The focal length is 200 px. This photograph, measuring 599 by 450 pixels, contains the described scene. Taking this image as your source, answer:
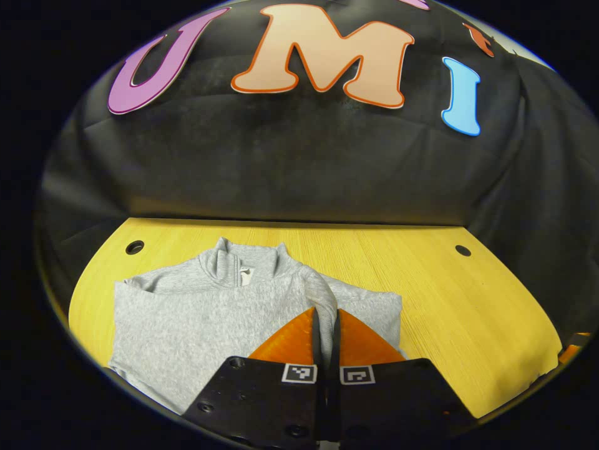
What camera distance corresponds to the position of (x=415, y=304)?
260 millimetres

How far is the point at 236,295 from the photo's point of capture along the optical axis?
250 mm

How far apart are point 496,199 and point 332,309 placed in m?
0.589

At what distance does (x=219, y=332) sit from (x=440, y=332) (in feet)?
1.022

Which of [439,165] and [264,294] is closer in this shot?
[264,294]

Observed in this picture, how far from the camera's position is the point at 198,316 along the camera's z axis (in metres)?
0.213

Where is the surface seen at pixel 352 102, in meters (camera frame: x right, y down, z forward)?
(0.089, -0.260, 0.298)

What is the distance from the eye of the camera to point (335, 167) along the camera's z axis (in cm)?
37.7

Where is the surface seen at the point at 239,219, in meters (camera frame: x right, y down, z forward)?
(-0.144, -0.015, 0.466)

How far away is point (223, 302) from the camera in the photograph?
9.39 inches

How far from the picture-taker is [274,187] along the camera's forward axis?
41.2 cm

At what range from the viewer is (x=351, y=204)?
41.7 cm

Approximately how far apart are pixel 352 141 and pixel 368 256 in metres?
0.257

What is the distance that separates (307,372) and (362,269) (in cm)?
29.9

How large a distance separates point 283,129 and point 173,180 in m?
0.277

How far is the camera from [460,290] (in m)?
0.272

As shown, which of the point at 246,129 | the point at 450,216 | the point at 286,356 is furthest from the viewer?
the point at 450,216

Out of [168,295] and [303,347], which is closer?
[303,347]

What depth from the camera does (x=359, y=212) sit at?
1.423 ft

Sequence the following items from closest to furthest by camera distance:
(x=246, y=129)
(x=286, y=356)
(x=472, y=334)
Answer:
(x=286, y=356)
(x=472, y=334)
(x=246, y=129)

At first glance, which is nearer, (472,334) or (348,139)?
(472,334)

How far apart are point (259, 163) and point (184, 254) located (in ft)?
0.835

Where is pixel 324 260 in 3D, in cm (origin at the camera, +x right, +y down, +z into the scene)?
(4.5, 7.3, 35.8)
